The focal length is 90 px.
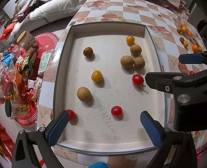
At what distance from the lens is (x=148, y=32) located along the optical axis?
16.7 cm

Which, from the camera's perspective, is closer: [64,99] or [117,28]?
[64,99]

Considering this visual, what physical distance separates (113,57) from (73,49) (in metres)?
0.106

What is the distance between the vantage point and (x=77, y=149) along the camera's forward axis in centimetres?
11.4

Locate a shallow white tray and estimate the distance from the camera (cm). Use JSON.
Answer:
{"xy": [147, 33], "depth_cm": 17.1}

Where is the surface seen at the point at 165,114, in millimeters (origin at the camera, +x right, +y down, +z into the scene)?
(114, 56, 121)

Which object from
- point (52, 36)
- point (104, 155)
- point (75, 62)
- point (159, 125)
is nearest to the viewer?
point (159, 125)

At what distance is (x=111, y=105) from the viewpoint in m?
0.157

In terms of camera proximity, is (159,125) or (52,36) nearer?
(159,125)

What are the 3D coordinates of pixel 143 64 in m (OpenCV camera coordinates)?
(0.079, -0.040, 0.156)

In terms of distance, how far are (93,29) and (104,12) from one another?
0.130m

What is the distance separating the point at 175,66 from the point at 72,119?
0.291 metres

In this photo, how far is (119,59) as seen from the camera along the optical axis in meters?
0.182

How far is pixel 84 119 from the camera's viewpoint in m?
0.153

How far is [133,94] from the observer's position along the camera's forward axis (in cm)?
16.0

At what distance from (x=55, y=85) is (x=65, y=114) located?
0.072m

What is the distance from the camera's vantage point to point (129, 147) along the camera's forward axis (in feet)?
0.394

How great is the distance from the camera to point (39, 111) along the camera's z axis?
0.167m
